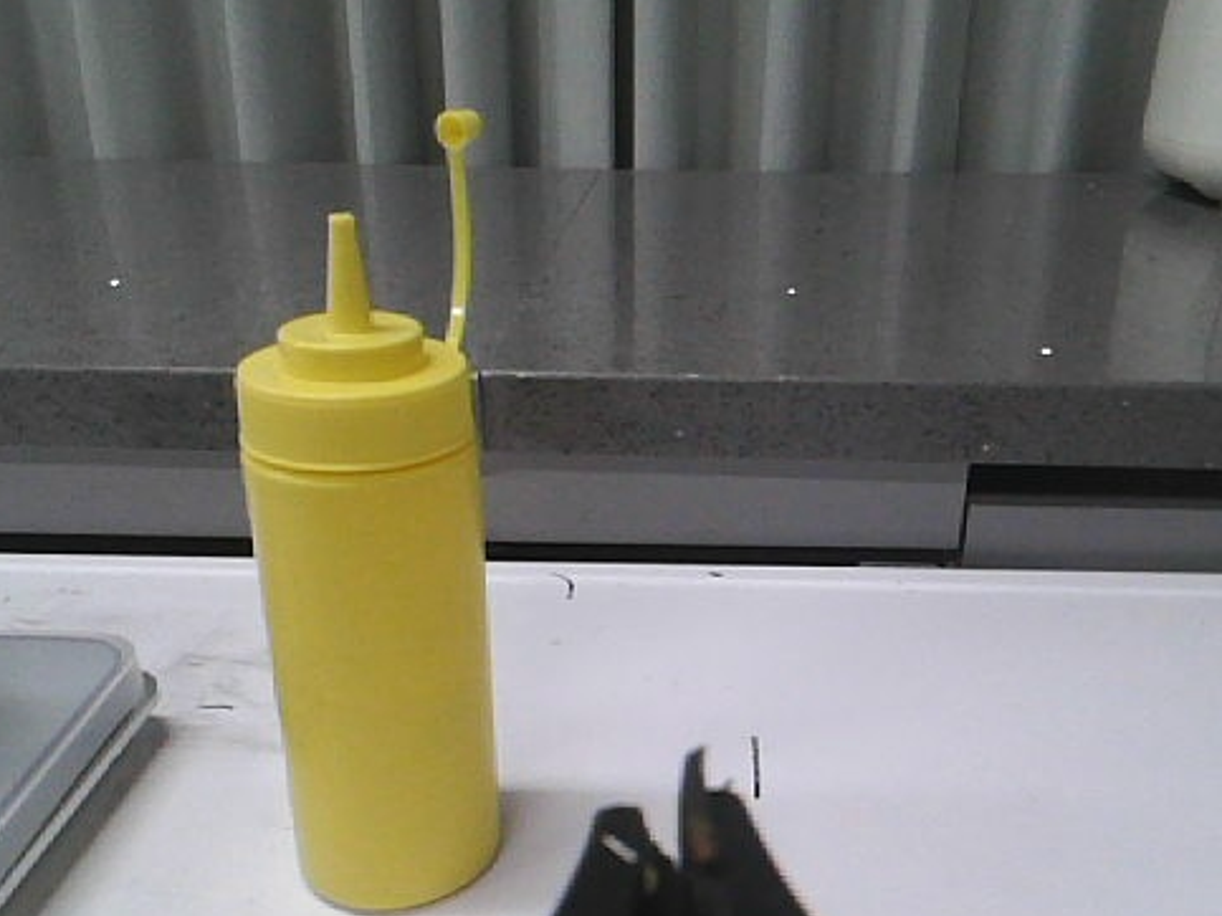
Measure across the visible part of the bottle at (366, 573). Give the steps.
True span: about 19.5 cm
Edges: (357, 234), (376, 909)
Span in pixels = sqrt((376 - 357)^2 + (909 - 234)^2) = 675 px
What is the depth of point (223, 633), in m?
0.53
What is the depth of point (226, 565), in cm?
59.5
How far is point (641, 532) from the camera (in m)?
0.60
